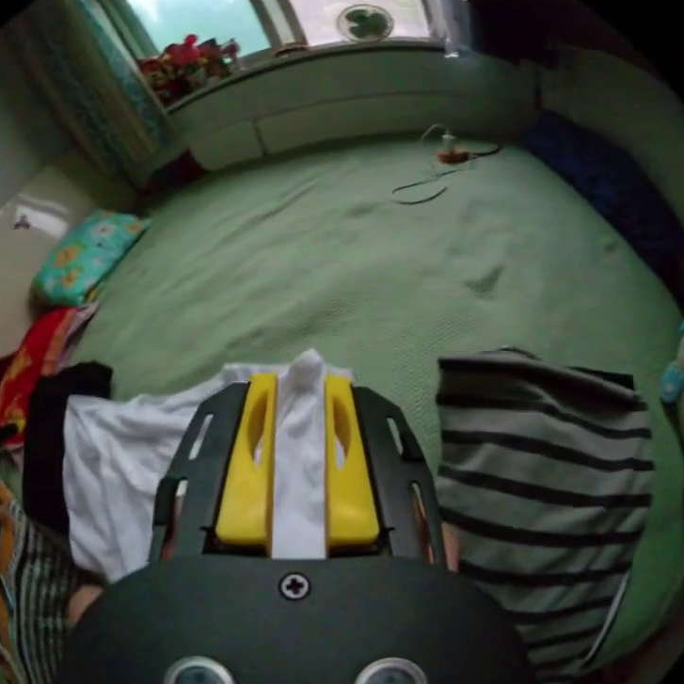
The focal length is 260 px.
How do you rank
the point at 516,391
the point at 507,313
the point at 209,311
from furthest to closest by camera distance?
the point at 209,311, the point at 507,313, the point at 516,391

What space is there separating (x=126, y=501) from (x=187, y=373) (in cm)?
29.4

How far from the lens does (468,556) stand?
16.9 centimetres

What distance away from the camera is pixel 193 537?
0.149 ft

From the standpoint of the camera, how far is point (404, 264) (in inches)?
21.19

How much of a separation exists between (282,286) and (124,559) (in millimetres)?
655

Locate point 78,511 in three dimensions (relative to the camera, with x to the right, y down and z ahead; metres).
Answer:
(-0.561, 0.344, 0.291)

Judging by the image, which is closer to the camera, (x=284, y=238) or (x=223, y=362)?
(x=223, y=362)

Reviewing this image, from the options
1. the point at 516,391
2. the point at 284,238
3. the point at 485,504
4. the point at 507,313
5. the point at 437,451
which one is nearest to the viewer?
the point at 485,504

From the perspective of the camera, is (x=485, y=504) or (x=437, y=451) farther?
(x=437, y=451)

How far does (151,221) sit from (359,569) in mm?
1575

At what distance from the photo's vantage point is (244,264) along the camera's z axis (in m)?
0.646

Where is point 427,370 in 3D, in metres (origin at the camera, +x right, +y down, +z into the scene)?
(0.130, 0.039, 0.389)

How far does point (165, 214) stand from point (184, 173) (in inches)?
19.31

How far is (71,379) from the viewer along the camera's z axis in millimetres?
411

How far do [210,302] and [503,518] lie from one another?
0.662 m

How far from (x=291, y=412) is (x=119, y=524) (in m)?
0.430

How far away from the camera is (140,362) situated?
51.4 cm

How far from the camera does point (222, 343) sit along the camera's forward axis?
481mm

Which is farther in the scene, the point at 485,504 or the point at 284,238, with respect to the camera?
the point at 284,238

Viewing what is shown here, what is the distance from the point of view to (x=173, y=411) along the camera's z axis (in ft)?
1.380

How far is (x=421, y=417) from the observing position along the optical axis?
348 mm

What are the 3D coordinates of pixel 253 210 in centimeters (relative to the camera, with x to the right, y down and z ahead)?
(-29.3, -47.8, 85.1)
